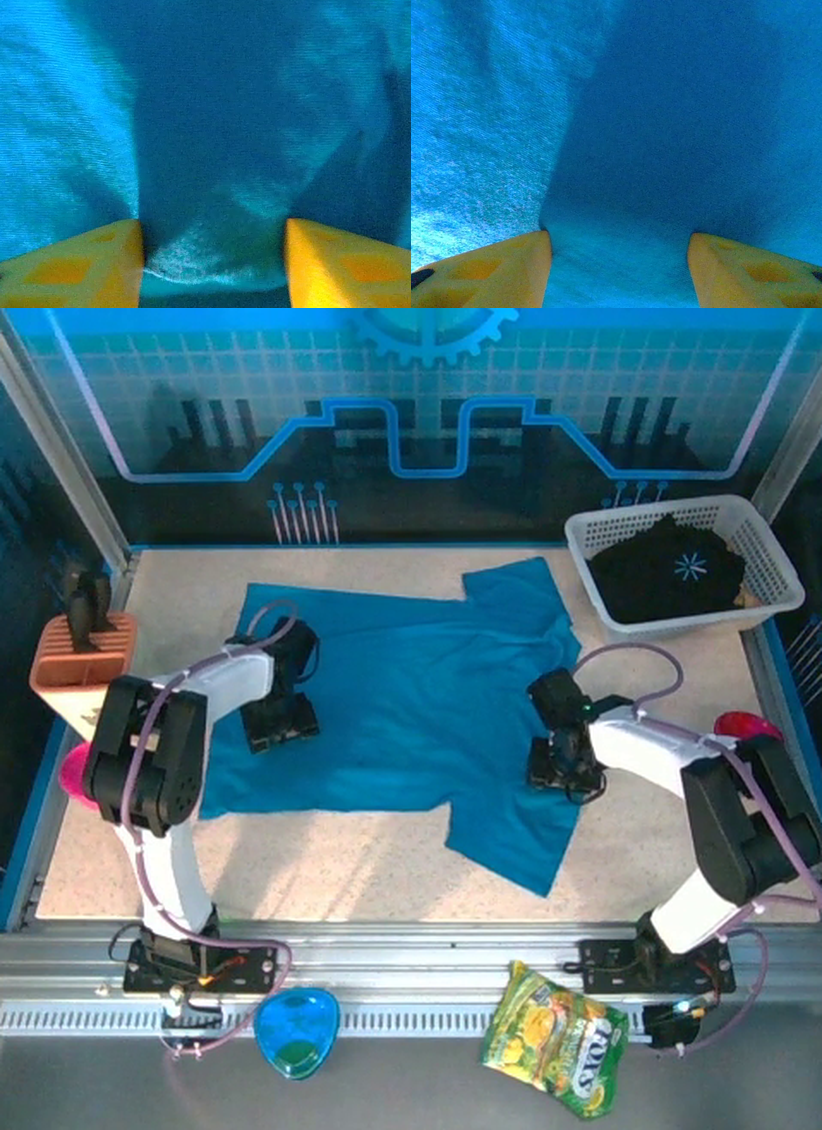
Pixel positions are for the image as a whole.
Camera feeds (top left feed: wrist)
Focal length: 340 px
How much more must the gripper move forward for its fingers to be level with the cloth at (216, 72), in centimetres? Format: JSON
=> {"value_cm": 0.9}
